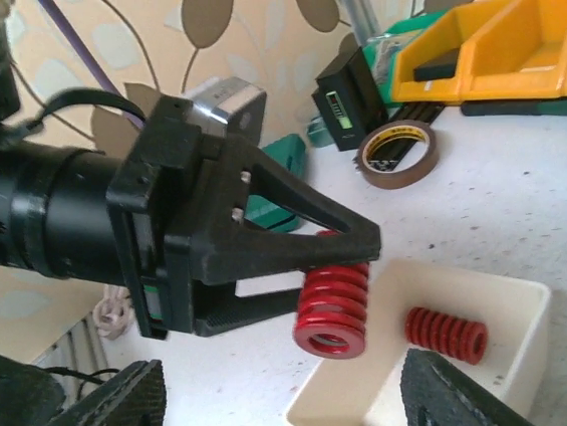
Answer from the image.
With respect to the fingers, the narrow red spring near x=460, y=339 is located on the right.
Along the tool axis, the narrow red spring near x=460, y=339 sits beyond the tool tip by 0.141 m.
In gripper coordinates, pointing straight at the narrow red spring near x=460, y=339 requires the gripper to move down.
